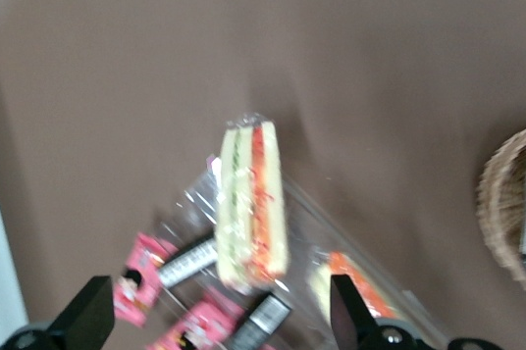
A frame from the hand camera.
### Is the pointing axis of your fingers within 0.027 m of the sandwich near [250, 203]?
yep

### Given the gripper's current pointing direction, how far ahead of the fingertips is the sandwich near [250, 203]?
Something like 138 mm.

